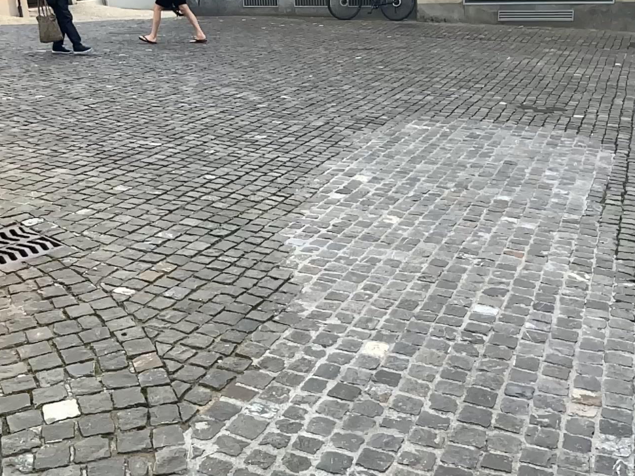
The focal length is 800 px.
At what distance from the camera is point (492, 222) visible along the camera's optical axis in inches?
183

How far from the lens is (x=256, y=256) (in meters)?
3.97

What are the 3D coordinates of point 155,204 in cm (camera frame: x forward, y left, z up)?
(471, 95, 20)

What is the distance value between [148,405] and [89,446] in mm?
270

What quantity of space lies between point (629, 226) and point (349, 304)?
2156 mm

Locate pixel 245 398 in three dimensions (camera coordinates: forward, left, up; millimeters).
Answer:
(2723, 244, -544)

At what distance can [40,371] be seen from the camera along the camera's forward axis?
2.86 m

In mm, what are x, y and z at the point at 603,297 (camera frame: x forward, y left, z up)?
(3709, -1329, -275)

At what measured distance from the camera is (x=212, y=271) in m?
3.76

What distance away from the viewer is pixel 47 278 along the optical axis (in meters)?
3.66

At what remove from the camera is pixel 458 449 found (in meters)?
2.50

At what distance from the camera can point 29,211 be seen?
4549mm

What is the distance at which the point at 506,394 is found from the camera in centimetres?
283

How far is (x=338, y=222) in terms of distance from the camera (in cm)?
452

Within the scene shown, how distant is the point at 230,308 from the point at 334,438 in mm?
1017
